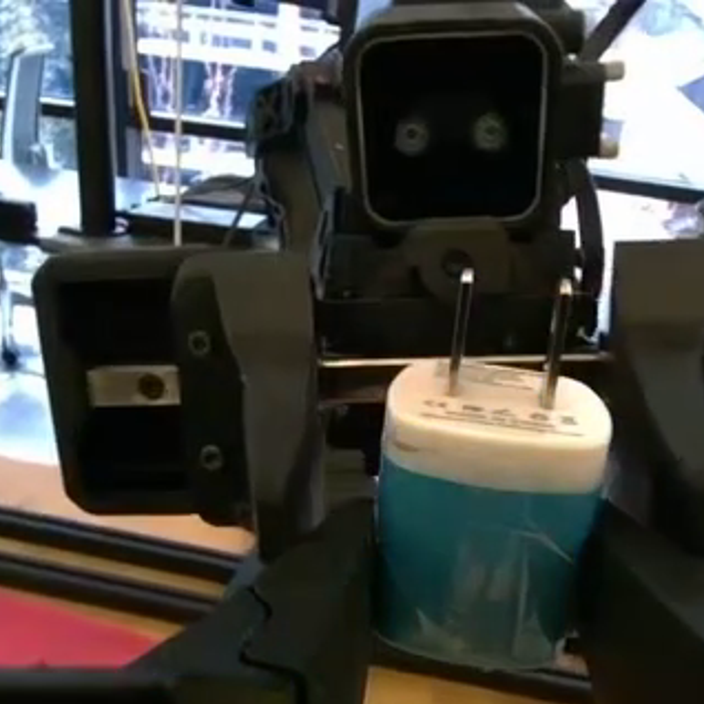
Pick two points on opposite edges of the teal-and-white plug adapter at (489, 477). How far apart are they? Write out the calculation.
Physical span: about 4.0 cm
Opposite edges: (451, 660), (512, 367)
Span in pixels = sqrt((512 - 451)^2 + (660 - 367)^2) = 299 px
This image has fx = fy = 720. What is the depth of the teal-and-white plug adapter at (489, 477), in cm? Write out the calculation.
Depth = focal length * physical span / span in pixels = 720 * 4.0 / 299 = 9.6 cm
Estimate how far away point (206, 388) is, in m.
0.15
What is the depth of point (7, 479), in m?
0.70
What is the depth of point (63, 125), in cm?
285.9
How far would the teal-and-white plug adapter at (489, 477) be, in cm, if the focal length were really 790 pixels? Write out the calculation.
Depth = focal length * physical span / span in pixels = 790 * 4.0 / 299 = 10.6 cm
